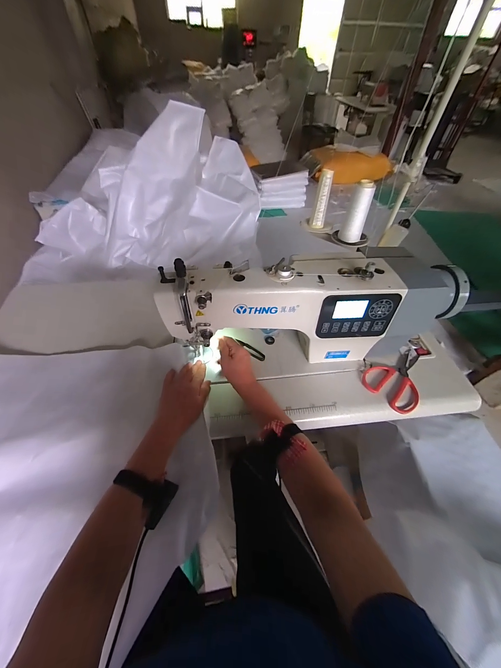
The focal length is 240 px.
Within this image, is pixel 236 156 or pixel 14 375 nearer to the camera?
pixel 14 375

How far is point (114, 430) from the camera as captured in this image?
0.484 meters

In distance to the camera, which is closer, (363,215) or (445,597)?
(445,597)

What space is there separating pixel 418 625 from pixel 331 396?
344 mm

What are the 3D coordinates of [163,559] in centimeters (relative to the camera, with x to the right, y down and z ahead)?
(-14.4, 37.4, 39.3)

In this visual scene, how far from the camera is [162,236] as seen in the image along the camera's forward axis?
910mm

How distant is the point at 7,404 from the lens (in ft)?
1.635

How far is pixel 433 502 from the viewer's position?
0.603m

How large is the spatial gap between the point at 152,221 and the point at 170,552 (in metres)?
1.074

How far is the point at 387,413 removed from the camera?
52.7cm

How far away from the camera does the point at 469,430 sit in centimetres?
71.9

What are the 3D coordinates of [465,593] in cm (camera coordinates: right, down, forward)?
(38.6, 46.6, 42.5)

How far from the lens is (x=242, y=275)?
44.6 cm

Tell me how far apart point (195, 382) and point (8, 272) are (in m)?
1.810

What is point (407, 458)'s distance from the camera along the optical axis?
0.702m

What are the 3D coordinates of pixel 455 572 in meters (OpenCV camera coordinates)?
(0.400, 0.465, 0.462)

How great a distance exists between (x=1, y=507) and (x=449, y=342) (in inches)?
85.44

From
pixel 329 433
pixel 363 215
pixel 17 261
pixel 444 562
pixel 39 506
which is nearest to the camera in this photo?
pixel 39 506

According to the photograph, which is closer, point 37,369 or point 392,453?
point 37,369

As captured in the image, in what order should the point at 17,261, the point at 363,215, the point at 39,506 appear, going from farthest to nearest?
the point at 17,261, the point at 363,215, the point at 39,506

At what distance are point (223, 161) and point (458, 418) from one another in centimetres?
144.4

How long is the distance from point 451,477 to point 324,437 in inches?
23.09

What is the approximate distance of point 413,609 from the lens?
0.222 meters
